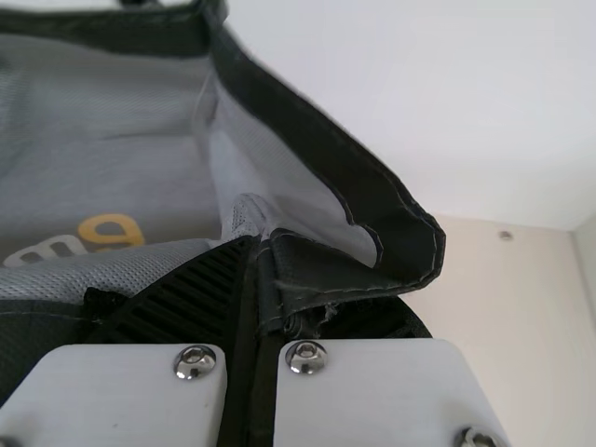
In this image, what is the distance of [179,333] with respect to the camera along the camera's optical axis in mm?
79

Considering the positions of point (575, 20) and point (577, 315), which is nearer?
point (575, 20)

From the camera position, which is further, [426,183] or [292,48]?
[426,183]

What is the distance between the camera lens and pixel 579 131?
35.1 centimetres

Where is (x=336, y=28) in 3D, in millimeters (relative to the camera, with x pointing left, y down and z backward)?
(-32, -165, -309)

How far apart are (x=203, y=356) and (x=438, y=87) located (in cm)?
34.4

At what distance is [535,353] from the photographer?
0.39m

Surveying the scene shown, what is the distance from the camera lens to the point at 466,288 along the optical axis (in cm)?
43.1

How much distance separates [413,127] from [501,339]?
0.25 meters

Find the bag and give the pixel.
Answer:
(168, 186)

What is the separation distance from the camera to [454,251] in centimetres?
45.7

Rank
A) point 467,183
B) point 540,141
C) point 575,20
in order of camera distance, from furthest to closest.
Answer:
point 467,183, point 540,141, point 575,20

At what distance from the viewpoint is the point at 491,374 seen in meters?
0.38

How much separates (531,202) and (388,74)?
252 mm

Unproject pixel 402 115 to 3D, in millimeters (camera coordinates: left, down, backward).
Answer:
(-106, -109, -371)

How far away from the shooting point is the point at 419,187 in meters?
0.45

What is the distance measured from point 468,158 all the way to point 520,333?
203 millimetres

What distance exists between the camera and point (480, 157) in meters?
0.40
